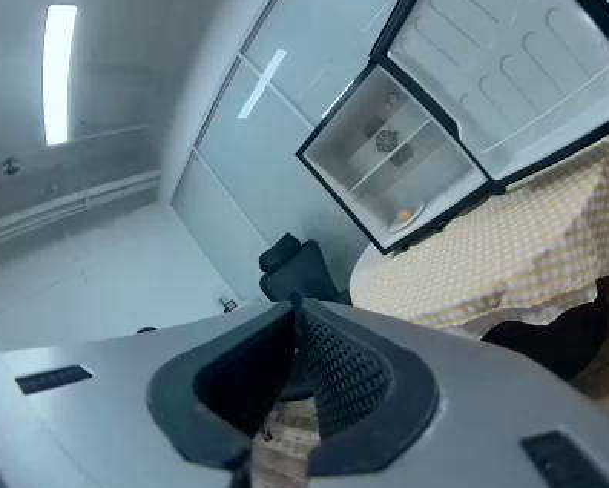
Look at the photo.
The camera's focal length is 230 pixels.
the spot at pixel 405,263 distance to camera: 66.3 cm
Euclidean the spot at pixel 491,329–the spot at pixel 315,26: 170.2 cm
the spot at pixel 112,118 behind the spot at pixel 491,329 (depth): 159.9 cm
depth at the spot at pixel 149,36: 143.8 cm
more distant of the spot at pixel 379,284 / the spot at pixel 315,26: The spot at pixel 315,26
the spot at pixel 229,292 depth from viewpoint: 293.0 cm
